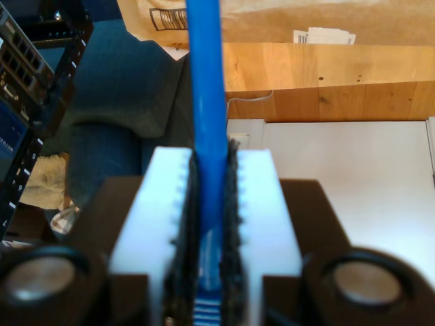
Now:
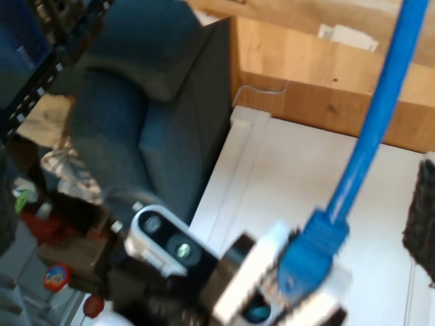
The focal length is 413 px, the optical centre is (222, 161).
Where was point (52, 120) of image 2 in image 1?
[52, 182]
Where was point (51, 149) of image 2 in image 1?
[58, 210]
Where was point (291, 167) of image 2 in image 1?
[298, 167]
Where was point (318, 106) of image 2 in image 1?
[309, 101]
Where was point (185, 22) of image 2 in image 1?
[158, 54]
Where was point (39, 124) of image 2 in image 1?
[40, 189]
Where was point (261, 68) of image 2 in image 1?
[244, 84]
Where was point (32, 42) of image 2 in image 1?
[6, 125]
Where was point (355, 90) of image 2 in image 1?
[344, 83]
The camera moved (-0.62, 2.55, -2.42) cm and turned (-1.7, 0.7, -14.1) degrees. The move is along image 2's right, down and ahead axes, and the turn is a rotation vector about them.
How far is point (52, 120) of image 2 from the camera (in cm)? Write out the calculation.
Match in image 1: (52, 182)
Lens distortion: small
Without the rotation = (52, 182) rotated by (1.7, -0.7, 14.1) degrees = (48, 127)
Parallax in y = 127 - 120 = 7 px, too small to triangulate
Estimated depth ≈ 155.4 cm
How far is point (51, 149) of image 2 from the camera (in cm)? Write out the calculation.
Match in image 1: (58, 210)
Lens distortion: small
Without the rotation = (58, 210) rotated by (1.7, -0.7, 14.1) degrees = (47, 156)
Parallax in y = 156 - 149 = 7 px, too small to triangulate
Estimated depth ≈ 161.4 cm
